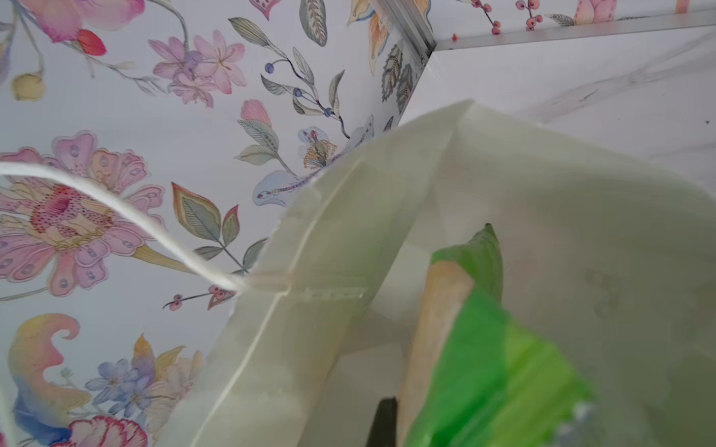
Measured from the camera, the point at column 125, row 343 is 16.9 in away.
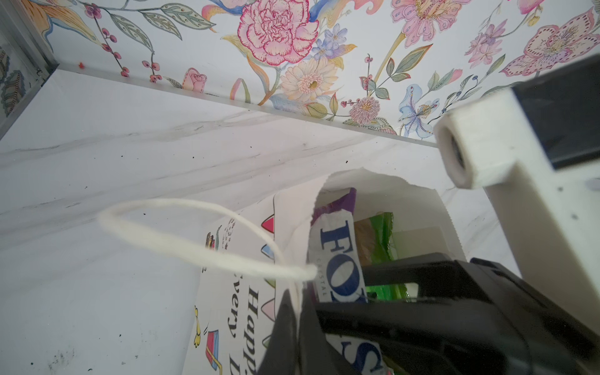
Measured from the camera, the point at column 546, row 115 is 2.7 in away.
